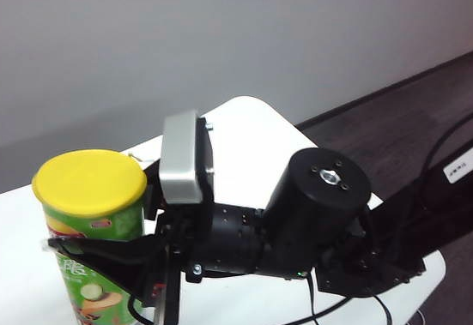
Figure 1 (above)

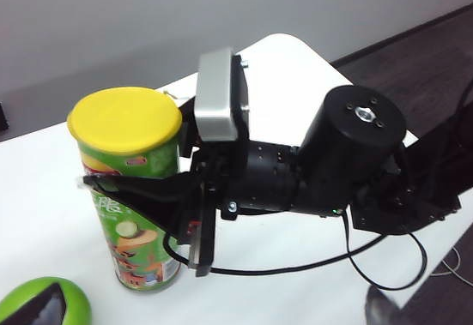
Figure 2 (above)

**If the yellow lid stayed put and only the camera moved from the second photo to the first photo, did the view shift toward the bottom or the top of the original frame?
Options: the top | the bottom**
the top

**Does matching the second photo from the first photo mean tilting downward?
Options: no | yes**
yes

